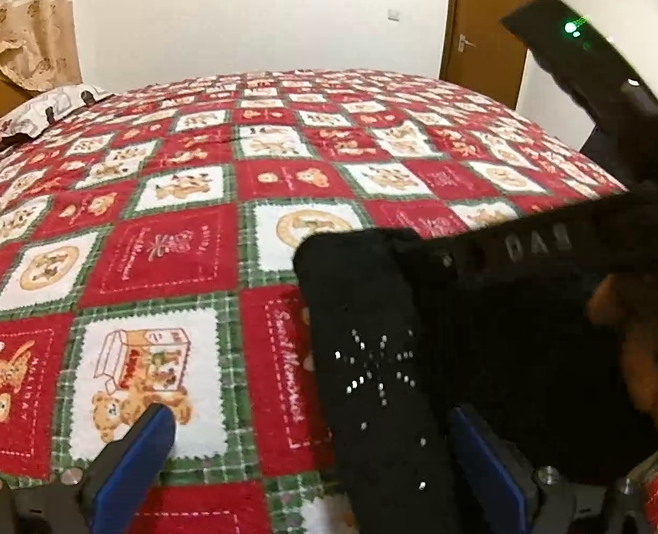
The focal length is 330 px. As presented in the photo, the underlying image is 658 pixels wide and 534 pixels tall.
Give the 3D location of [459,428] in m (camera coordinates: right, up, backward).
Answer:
(0.045, -0.052, -0.094)

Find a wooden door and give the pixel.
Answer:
[484,18]

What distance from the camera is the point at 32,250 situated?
0.601ft

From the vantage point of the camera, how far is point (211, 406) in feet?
0.380

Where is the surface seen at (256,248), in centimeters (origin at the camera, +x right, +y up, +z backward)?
(-4.3, 1.2, -19.3)

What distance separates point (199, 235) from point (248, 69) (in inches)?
85.30

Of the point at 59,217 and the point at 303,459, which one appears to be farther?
the point at 59,217

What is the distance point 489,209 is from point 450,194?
0.041m

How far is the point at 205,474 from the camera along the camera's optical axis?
0.096 m

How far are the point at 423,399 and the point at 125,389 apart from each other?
0.405 ft

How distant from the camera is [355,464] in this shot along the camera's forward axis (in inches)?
3.53

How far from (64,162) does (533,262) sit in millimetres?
543

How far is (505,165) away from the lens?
15.37 inches

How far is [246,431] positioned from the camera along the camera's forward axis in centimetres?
11.1

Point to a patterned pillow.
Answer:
(46, 109)

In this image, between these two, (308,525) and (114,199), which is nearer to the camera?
(308,525)

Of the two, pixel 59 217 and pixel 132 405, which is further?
pixel 59 217

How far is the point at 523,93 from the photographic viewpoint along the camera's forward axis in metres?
2.355

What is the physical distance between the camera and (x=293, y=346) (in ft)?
0.464
